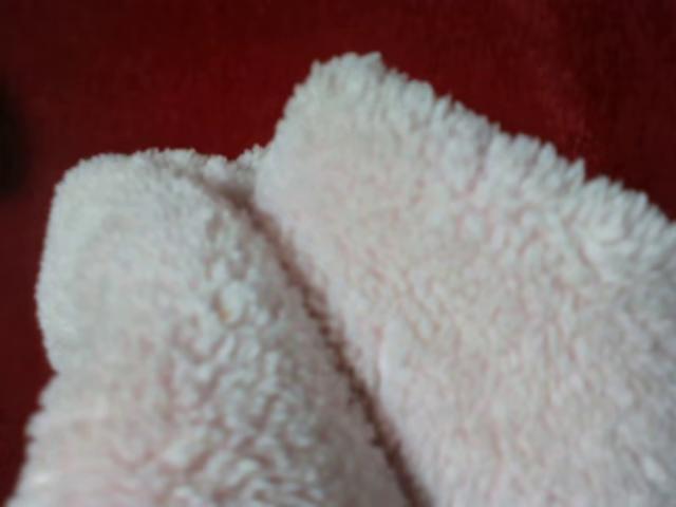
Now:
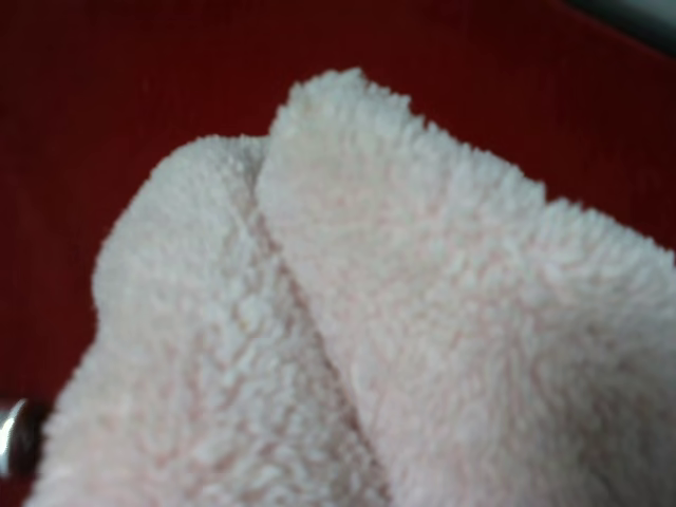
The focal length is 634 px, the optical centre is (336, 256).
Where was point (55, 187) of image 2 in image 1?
out of view
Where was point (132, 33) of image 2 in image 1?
out of view
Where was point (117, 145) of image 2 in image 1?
out of view
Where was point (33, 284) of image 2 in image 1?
out of view
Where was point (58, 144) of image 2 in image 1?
out of view
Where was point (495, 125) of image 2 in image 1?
out of view
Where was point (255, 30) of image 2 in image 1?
out of view
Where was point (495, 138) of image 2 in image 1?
out of view
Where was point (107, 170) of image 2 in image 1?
out of view
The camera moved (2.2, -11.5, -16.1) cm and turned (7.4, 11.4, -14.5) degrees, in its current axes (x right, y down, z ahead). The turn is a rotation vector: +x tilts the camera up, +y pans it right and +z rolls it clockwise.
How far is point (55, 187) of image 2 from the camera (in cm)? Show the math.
In image 1: out of view, so can't triangulate
Estimated depth: about 28.5 cm
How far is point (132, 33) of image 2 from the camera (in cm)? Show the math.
In image 1: out of view, so can't triangulate
Estimated depth: about 28.6 cm
